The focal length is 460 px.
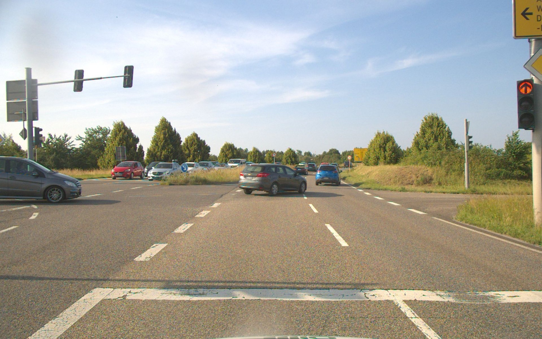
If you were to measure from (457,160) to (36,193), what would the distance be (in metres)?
27.5

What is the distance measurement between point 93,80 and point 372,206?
21.6 m

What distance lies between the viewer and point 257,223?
11664 mm

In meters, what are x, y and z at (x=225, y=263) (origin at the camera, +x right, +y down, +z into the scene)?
(-0.78, 1.43, 7.07)

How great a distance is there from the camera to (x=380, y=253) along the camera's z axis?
808 cm

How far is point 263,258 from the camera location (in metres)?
7.51

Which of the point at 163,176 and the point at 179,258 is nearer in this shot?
the point at 179,258

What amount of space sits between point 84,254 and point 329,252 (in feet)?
13.7

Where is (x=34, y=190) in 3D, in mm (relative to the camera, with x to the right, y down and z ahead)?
(-8479, 787, 16037)

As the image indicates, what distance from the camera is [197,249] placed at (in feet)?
27.0

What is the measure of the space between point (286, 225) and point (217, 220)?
194cm

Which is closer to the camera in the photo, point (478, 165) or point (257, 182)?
point (257, 182)

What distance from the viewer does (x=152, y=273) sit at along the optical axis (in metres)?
6.29

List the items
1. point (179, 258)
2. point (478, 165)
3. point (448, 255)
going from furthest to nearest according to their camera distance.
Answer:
point (478, 165)
point (448, 255)
point (179, 258)

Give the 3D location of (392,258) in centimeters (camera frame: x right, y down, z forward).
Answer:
(197, 147, 767)

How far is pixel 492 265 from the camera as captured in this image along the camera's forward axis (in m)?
7.20

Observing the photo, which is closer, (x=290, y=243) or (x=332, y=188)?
(x=290, y=243)

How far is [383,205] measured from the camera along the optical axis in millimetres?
18094

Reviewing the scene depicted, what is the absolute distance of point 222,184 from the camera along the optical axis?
31.7m

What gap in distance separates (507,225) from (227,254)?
746 cm

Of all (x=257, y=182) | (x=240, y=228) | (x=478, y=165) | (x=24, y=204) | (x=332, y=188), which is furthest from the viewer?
(x=478, y=165)

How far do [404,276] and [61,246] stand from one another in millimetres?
6046

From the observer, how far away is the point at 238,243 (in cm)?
892
